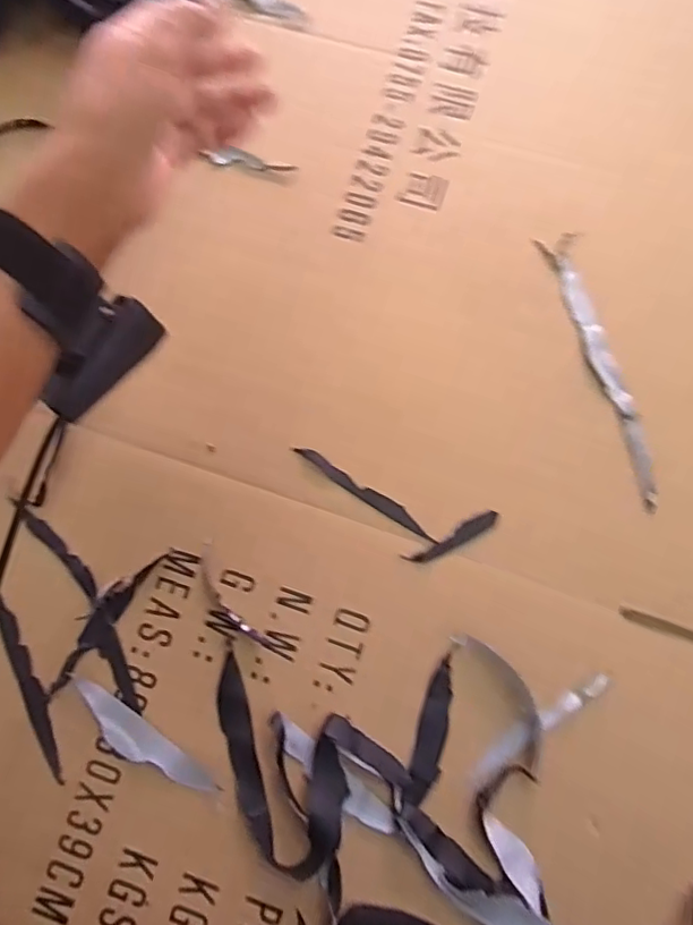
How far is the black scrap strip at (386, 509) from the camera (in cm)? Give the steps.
Edges: (292, 449), (499, 519)
Physical size ≈ 12.7 cm
Apparent size = √((499 - 292)² + (519 - 449)²) = 219 px
Focal length ≈ 630 px
Distance from the camera = focal length · physical size / apparent size = 630 · 12.7 / 219 = 36.5 cm
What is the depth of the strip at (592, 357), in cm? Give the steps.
Edges: (544, 242), (656, 510)
Physical size ≈ 17.6 cm
Apparent size = √((656 - 544)² + (510 - 242)²) = 290 px
Distance from the camera = focal length · physical size / apparent size = 630 · 17.6 / 290 = 38.2 cm
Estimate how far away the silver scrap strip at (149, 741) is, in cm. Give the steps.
Edges: (72, 683), (218, 793)
Physical size ≈ 9.9 cm
Apparent size = √((218 - 72)² + (793 - 683)²) = 183 px
Distance from the camera = focal length · physical size / apparent size = 630 · 9.9 / 183 = 34.1 cm
